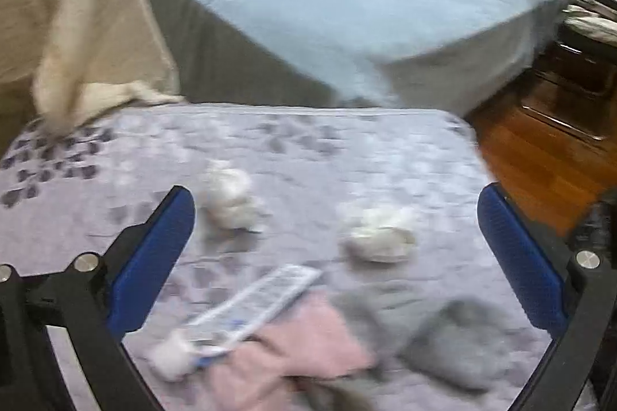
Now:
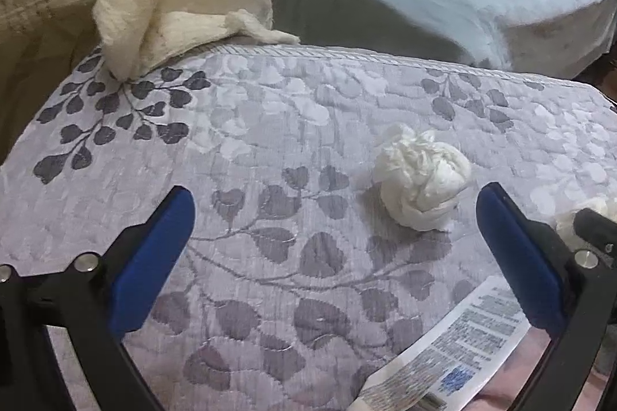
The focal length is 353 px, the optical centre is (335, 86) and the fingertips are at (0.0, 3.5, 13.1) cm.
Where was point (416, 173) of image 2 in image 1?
[214, 189]
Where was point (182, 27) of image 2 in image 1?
[95, 96]
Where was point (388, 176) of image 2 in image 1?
[203, 194]
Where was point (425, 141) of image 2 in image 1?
[221, 168]
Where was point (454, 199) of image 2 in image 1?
[240, 208]
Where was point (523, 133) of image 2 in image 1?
[346, 159]
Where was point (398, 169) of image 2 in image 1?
[207, 187]
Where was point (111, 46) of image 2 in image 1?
[47, 113]
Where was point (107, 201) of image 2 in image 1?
[49, 218]
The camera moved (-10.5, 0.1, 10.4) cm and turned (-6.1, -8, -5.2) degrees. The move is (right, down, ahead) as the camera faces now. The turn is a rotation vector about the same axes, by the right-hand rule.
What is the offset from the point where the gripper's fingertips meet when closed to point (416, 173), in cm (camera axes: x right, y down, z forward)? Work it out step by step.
Same point in image 1: (214, 189)
Lens distortion: too large to triangulate
Depth by eye ≈ 17.4 cm
Right of the camera ≈ 4.1 cm
Down from the camera ≈ 4.5 cm
Offset = (right, down, depth) − fingertips = (4.1, 4.5, 17.4) − (0.0, 3.5, 13.1) = (4.1, 1.0, 4.3) cm
Between the fingers? no
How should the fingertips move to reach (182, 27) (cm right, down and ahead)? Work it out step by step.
Same point in image 1: (95, 96)
Lens distortion: too large to triangulate
Depth by eye ≈ 30.4 cm
Right of the camera ≈ -14.3 cm
Down from the camera ≈ -5.5 cm
Offset = (right, down, depth) − fingertips = (-14.3, -5.5, 30.4) − (0.0, 3.5, 13.1) = (-14.3, -9.0, 17.3) cm
Between the fingers? no
